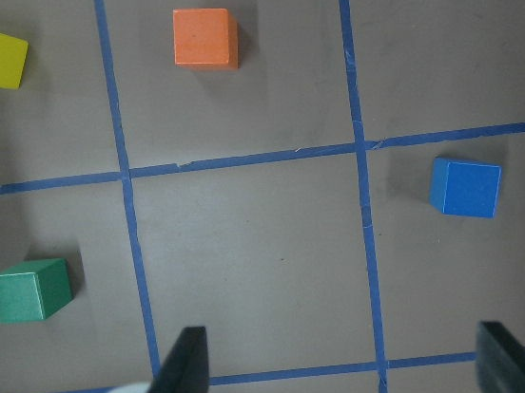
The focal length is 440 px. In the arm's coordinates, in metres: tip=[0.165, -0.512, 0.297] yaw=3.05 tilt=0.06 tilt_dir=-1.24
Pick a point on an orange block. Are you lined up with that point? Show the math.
Orange block: at (205, 41)
Where the gripper would land: (326, 214)
Gap right in the picture ~ -0.105 m
Gap up in the picture ~ 0.166 m
Picture right, in the arm's axes = (cos(yaw), sin(yaw)) = (cos(3.05), sin(3.05)) = (-0.996, 0.091)
Picture up, in the arm's axes = (-sin(yaw), cos(yaw)) = (-0.091, -0.996)
Move = gap right * picture right + gap up * picture up = -0.105 * (-0.996, 0.091) + 0.166 * (-0.091, -0.996) = (0.089, -0.175) m
New position = tip + move = (0.165, -0.512) + (0.089, -0.175) = (0.254, -0.687) m
Distance to move = sqrt(0.089**2 + (-0.175)**2) = 0.196 m
Lined up (within 0.02 m)? 0.196 >= 0.02, so no
